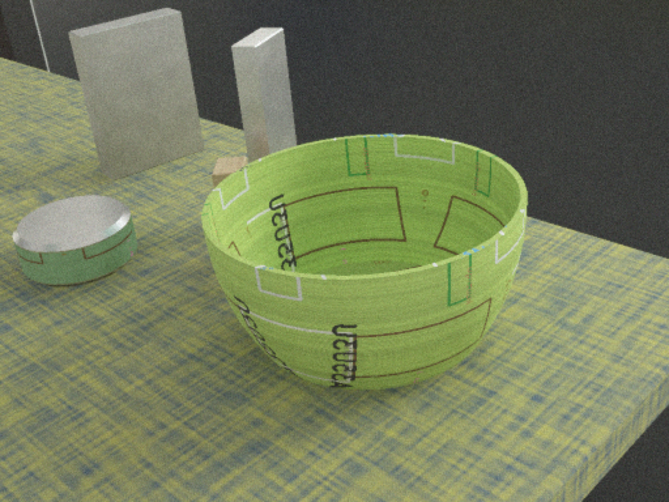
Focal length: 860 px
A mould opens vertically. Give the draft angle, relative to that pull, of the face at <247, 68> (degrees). 0 deg
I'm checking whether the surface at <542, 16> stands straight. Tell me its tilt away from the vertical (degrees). 0 deg
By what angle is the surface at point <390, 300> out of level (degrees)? 86 deg
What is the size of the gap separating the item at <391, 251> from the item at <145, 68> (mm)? 240 millimetres
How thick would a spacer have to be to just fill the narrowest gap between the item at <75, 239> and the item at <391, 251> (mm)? 108 millimetres
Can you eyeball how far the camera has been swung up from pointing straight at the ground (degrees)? 61 deg
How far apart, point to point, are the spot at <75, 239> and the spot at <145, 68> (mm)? 217 millimetres
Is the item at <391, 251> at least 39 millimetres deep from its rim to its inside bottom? Yes
